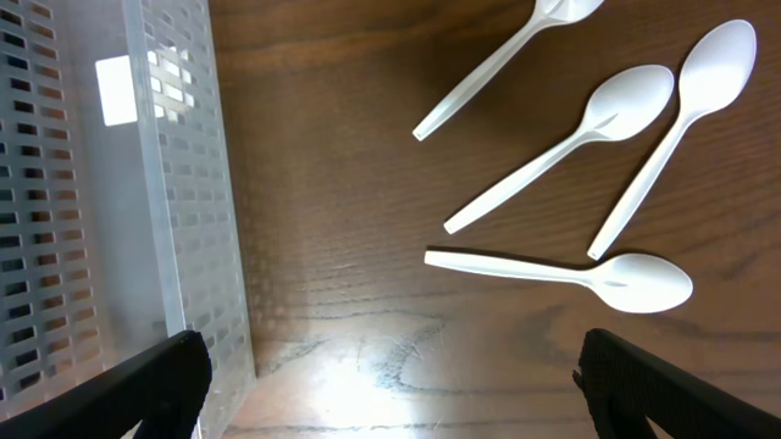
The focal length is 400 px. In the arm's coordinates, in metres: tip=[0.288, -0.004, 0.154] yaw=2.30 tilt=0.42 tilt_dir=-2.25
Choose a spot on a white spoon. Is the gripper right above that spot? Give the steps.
White spoon: pixel (638, 282)
Where the gripper would land: (406, 267)
Error right in the picture ≈ 0.146 m
Error up in the picture ≈ -0.007 m
Picture right, in the arm's axes = (cos(yaw), sin(yaw)) = (cos(2.30), sin(2.30)) = (-0.666, 0.746)
Picture up, in the arm's axes = (-sin(yaw), cos(yaw)) = (-0.746, -0.666)
Move = error right · picture right + error up · picture up = 0.146 · (-0.666, 0.746) + (-0.007) · (-0.746, -0.666) = (-0.092, 0.114) m
Goal = tip + move = (0.288, -0.004) + (-0.092, 0.114) = (0.196, 0.110) m
Distance to move = √((-0.092)² + 0.114²) = 0.146 m
Lined up (within 0.02 m)? 0.146 ≥ 0.02, so no
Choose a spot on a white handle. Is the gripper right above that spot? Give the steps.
White handle: pixel (643, 181)
Where the gripper would land: (406, 267)
Error right in the picture ≈ 0.147 m
Error up in the picture ≈ 0.056 m
Picture right, in the arm's axes = (cos(yaw), sin(yaw)) = (cos(2.30), sin(2.30)) = (-0.666, 0.746)
Picture up, in the arm's axes = (-sin(yaw), cos(yaw)) = (-0.746, -0.666)
Move = error right · picture right + error up · picture up = 0.147 · (-0.666, 0.746) + 0.056 · (-0.746, -0.666) = (-0.140, 0.072) m
Goal = tip + move = (0.288, -0.004) + (-0.140, 0.072) = (0.148, 0.068) m
Distance to move = √((-0.140)² + 0.072²) = 0.157 m
Lined up (within 0.02 m)? 0.157 ≥ 0.02, so no
